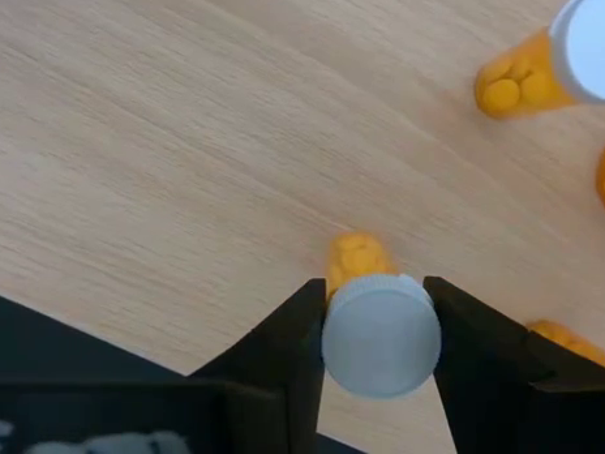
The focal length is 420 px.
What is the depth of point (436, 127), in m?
0.155
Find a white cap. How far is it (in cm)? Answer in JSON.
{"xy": [380, 338], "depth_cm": 8.9}
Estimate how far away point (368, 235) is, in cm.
15.6
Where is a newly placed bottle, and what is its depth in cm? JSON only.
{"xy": [595, 60], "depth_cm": 9.4}
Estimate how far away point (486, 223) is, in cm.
16.1
